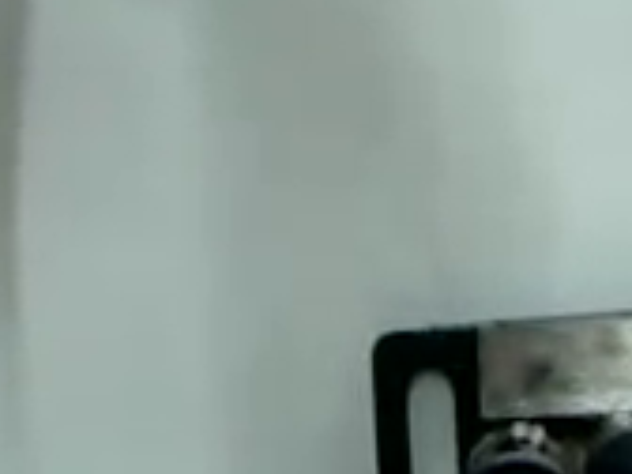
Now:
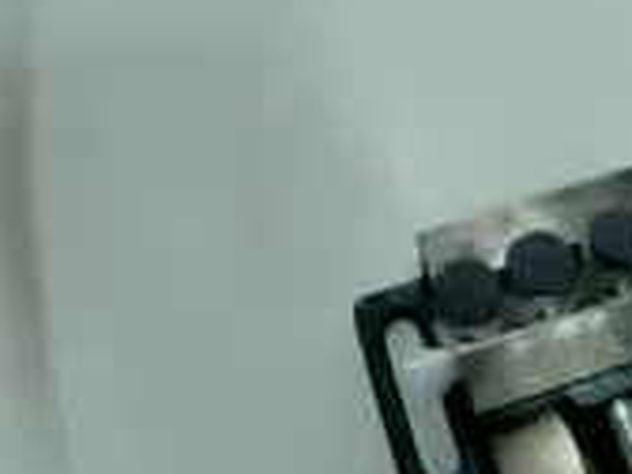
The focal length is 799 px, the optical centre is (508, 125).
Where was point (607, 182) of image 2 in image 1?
out of view
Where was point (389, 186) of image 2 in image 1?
[464, 173]
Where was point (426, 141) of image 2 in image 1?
[531, 116]
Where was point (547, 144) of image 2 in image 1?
out of view
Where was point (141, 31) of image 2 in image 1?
out of view
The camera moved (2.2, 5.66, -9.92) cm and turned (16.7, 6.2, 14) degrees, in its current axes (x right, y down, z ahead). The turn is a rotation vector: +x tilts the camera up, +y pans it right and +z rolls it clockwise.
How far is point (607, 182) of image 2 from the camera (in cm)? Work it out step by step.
In image 1: out of view, so can't triangulate
Depth ≈ 24.9 cm
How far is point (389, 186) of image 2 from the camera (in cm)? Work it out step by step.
In image 1: (464, 173)
Lens distortion: small
Without the rotation = (464, 173) rotated by (-16.7, -6.2, -14) degrees = (415, 439)
Parallax in y = 439 − 186 = 253 px
Pixels from centre = 439 − 125 = 314 px
Depth = (focal length × move down − pixels from centre × move ahead) / parallax = (799 × 5.66 − 314 × (-9.92)) / 253 = (4522.34 − (-3114.88)) / 253 = 7637.22 / 253 = 30.2 cm
